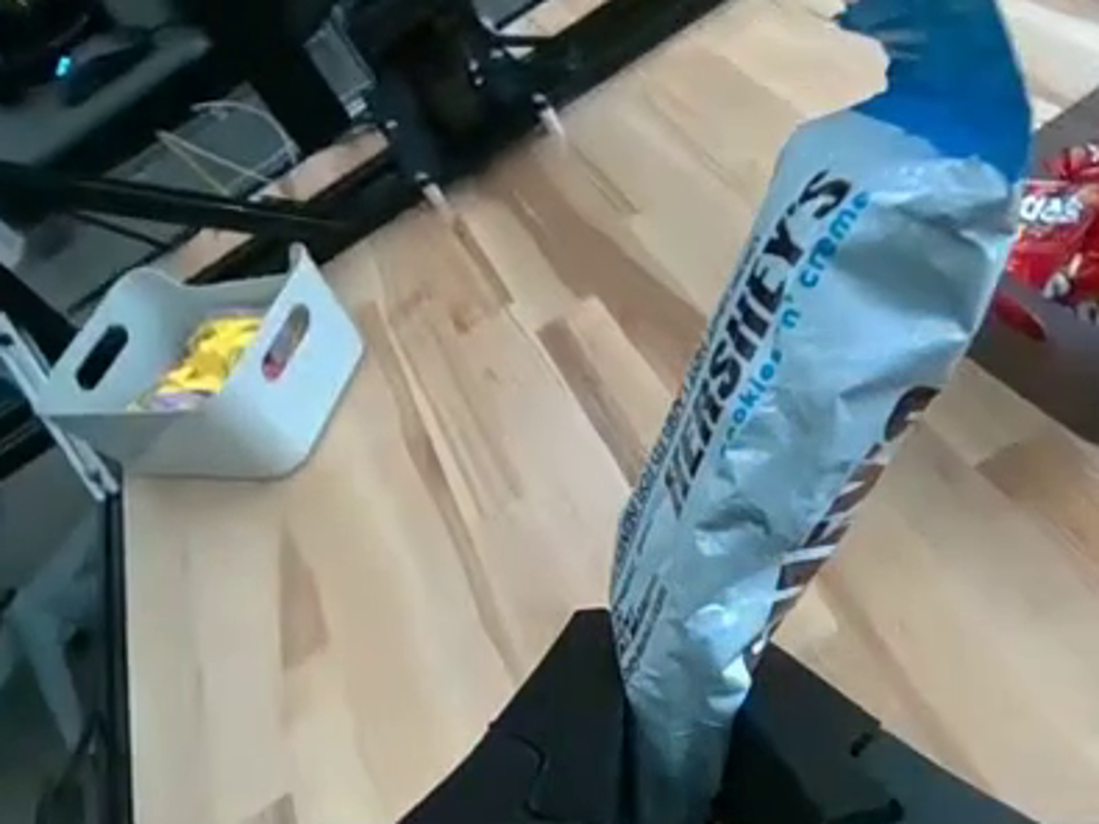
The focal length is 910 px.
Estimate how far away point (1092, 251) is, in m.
0.351
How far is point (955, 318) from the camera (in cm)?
7.3
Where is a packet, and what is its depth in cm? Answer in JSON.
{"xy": [847, 315], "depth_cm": 7.3}
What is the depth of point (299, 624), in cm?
50.5
